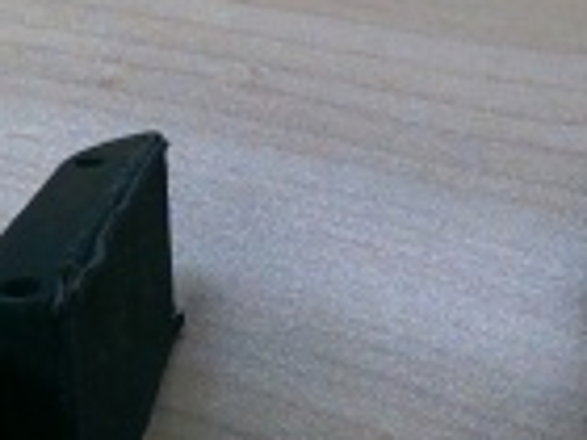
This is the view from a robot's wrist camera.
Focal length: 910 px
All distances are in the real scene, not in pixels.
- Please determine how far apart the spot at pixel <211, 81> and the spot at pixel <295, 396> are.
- 1.8 inches
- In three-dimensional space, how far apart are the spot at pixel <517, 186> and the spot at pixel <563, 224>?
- 0.3 inches
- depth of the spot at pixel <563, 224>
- 4.4 inches
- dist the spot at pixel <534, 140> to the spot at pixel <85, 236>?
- 2.6 inches
